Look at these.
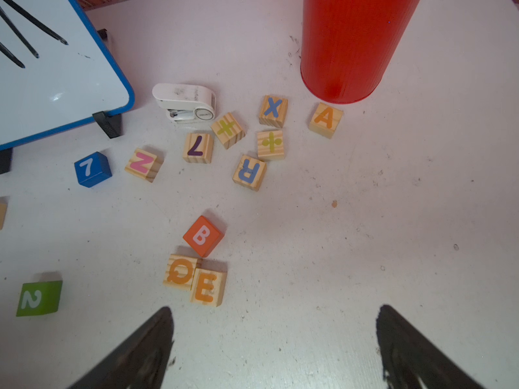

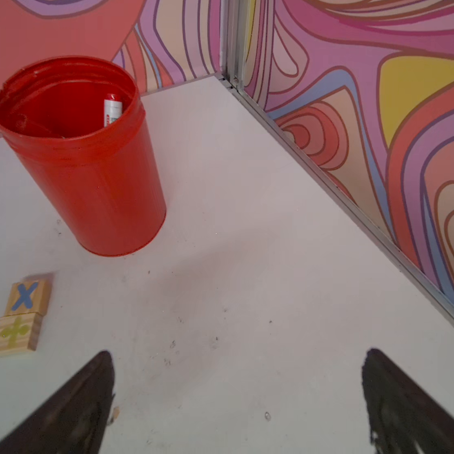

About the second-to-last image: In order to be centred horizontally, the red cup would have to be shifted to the left.
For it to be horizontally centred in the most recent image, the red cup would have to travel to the right.
